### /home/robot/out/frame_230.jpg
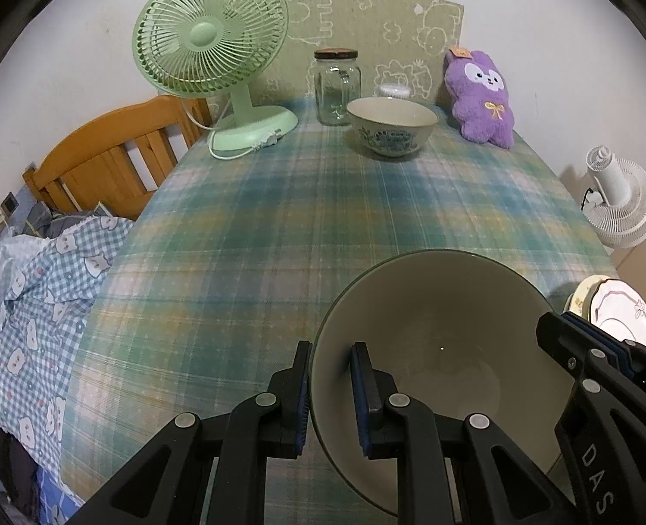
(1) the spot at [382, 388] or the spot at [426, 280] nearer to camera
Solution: The spot at [382, 388].
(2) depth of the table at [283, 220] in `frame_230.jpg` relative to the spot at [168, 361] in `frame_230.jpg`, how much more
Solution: 9 centimetres.
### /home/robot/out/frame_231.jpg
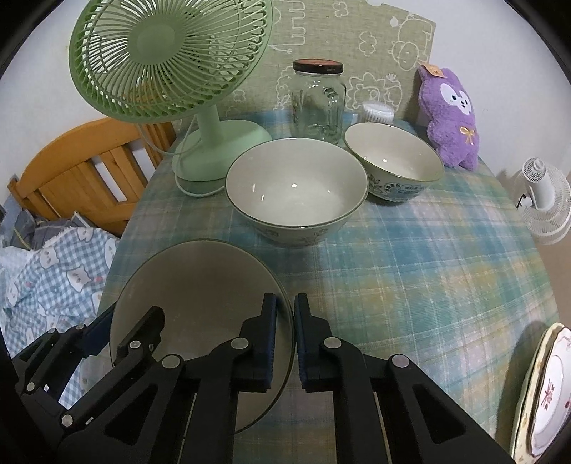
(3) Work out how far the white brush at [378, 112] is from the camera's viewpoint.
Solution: 27 centimetres.
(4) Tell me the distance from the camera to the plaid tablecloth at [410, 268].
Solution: 20 centimetres.
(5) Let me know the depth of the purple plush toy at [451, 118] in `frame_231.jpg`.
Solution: 26 centimetres.
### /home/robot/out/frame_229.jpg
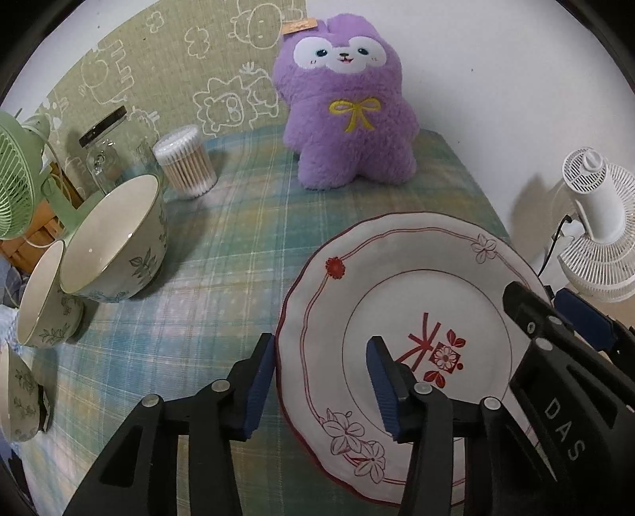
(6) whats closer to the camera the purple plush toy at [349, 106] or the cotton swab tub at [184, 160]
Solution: The purple plush toy.
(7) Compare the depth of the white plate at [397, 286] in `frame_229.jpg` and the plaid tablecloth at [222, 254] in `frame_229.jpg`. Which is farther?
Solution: The plaid tablecloth.
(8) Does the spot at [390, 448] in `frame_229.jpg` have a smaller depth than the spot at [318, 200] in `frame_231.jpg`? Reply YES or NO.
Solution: YES.
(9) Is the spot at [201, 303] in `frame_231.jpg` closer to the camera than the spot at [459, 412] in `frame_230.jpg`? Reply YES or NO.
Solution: NO.
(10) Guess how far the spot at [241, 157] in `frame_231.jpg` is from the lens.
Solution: 20 centimetres.
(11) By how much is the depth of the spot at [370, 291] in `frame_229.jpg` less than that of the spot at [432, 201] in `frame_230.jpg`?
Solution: 13 centimetres.
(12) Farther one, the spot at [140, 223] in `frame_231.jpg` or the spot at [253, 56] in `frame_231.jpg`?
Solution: The spot at [140, 223] in `frame_231.jpg`.
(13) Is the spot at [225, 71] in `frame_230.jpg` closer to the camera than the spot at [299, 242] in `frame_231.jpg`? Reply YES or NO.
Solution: NO.
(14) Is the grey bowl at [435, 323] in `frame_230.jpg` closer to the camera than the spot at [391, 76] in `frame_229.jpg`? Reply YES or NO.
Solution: YES.
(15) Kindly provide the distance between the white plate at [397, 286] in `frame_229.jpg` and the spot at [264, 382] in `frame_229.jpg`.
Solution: 10 centimetres.
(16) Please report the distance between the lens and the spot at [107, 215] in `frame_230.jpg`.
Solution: 67 centimetres.
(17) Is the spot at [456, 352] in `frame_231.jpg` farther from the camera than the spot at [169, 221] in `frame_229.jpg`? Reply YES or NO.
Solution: NO.
